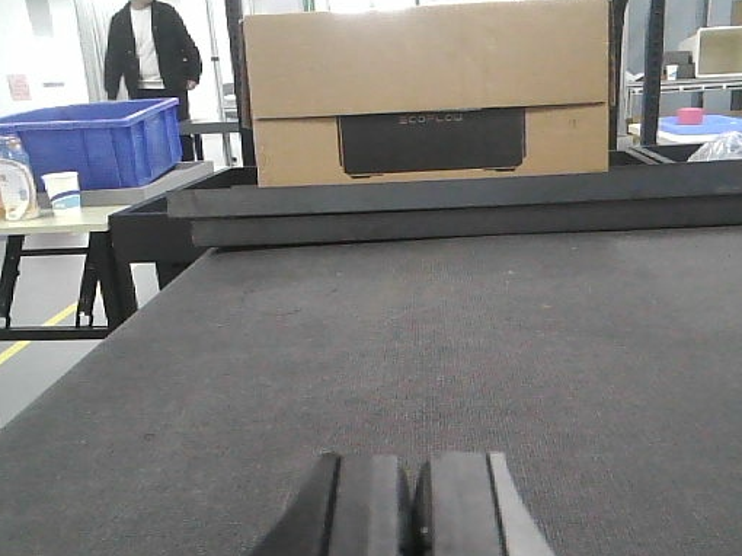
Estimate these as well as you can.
Determine the length of the cardboard box @ column 453, row 89. (Unit: millimetres)
Answer:
Roughly 445 mm
Wider than 100 mm? I mean the cardboard box @ column 453, row 89.
Answer:
Yes
distance camera the cardboard box @ column 453, row 89
(Unit: millimetres)
Answer:
Roughly 903 mm
